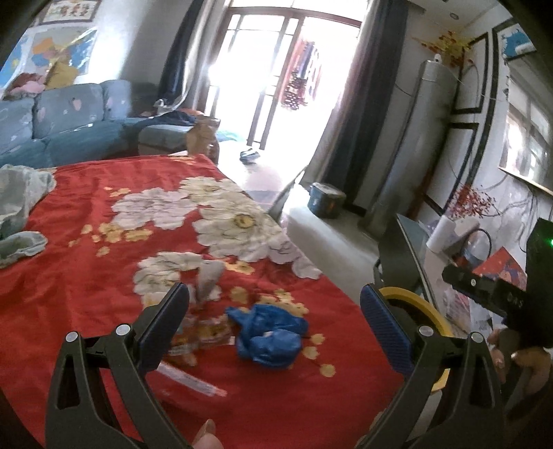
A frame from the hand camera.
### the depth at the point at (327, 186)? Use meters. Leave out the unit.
1.903

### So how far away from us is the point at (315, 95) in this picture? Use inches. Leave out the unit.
94.0

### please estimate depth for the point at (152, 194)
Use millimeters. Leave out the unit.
374

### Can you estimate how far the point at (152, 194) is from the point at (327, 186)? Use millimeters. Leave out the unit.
1720

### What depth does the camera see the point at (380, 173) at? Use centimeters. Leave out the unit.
182.1

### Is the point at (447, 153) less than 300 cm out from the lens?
yes

